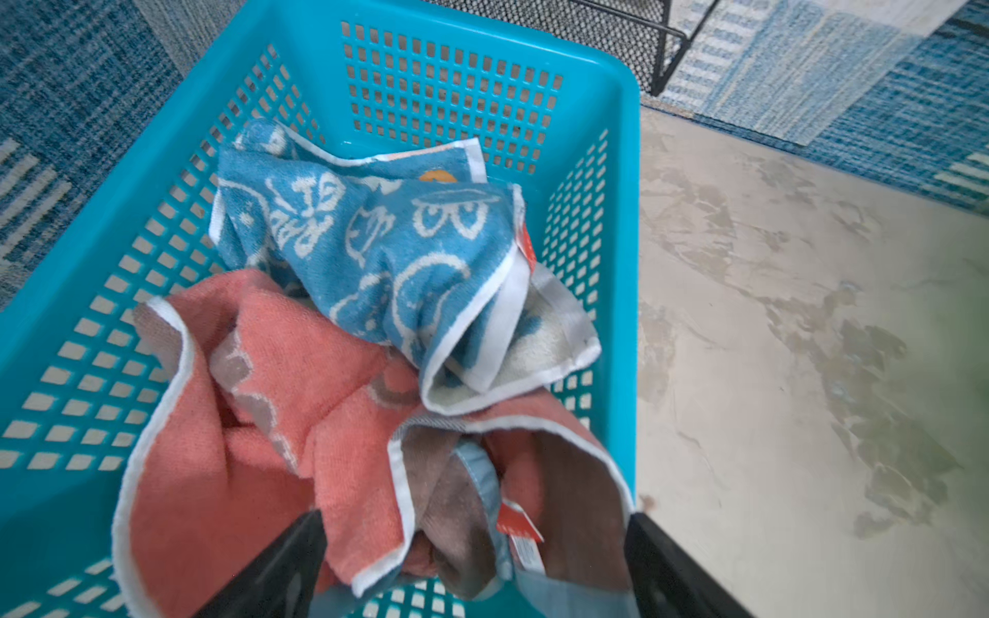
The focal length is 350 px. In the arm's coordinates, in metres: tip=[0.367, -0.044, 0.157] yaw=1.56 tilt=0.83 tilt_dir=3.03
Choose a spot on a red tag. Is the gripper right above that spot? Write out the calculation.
Red tag: at (516, 524)
Where the gripper would land: (452, 468)
Offset right in the picture ≈ 0.025 m
Offset up in the picture ≈ -0.017 m
Picture right, in the arm's axes = (cos(yaw), sin(yaw)) = (cos(1.56), sin(1.56)) = (0.011, 1.000)
Picture up, in the arm's axes = (-sin(yaw), cos(yaw)) = (-1.000, 0.011)
Move = offset right · picture right + offset up · picture up = 0.025 · (0.011, 1.000) + (-0.017) · (-1.000, 0.011) = (0.017, 0.025) m
Goal = tip + move = (0.367, -0.044) + (0.017, 0.025) = (0.384, -0.019) m
Length of the move = √(0.017² + 0.025²) = 0.030 m
Lined up (within 0.02 m)? 0.030 ≥ 0.02, so no
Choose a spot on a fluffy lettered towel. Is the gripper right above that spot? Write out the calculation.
Fluffy lettered towel: at (290, 423)
Where the gripper would land: (452, 468)
Offset right in the picture ≈ -0.084 m
Offset up in the picture ≈ 0.020 m
Picture right, in the arm's axes = (cos(yaw), sin(yaw)) = (cos(1.56), sin(1.56)) = (0.011, 1.000)
Picture up, in the arm's axes = (-sin(yaw), cos(yaw)) = (-1.000, 0.011)
Move = offset right · picture right + offset up · picture up = -0.084 · (0.011, 1.000) + 0.020 · (-1.000, 0.011) = (-0.021, -0.084) m
Goal = tip + move = (0.367, -0.044) + (-0.021, -0.084) = (0.346, -0.128) m
Length of the move = √((-0.021)² + (-0.084)²) = 0.087 m
Lined up (within 0.02 m)? 0.087 ≥ 0.02, so no
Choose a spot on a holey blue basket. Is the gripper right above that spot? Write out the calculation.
Holey blue basket: at (379, 75)
Where the gripper would land: (452, 468)
Offset right in the picture ≈ -0.062 m
Offset up in the picture ≈ 0.265 m
Picture right, in the arm's axes = (cos(yaw), sin(yaw)) = (cos(1.56), sin(1.56)) = (0.011, 1.000)
Picture up, in the arm's axes = (-sin(yaw), cos(yaw)) = (-1.000, 0.011)
Move = offset right · picture right + offset up · picture up = -0.062 · (0.011, 1.000) + 0.265 · (-1.000, 0.011) = (-0.266, -0.059) m
Goal = tip + move = (0.367, -0.044) + (-0.266, -0.059) = (0.101, -0.103) m
Length of the move = √((-0.266)² + (-0.059)²) = 0.272 m
Lined up (within 0.02 m)? 0.272 ≥ 0.02, so no
